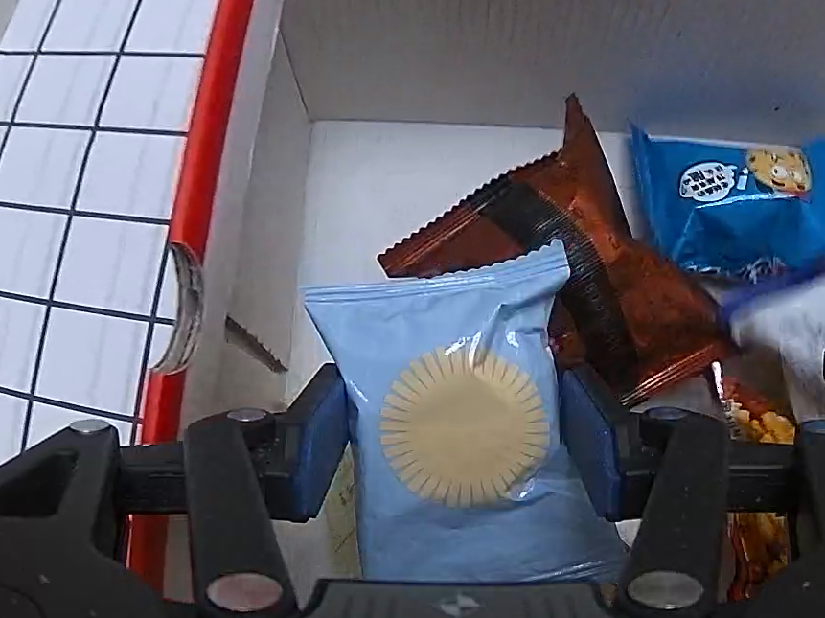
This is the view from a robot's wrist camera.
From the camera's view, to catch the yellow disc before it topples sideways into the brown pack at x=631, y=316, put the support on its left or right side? right
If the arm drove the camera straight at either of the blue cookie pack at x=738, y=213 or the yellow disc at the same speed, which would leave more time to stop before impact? the blue cookie pack
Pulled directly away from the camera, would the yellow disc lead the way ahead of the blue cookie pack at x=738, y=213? no
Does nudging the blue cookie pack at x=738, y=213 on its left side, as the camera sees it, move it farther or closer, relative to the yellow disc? farther
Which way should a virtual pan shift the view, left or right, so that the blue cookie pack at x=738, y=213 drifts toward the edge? left
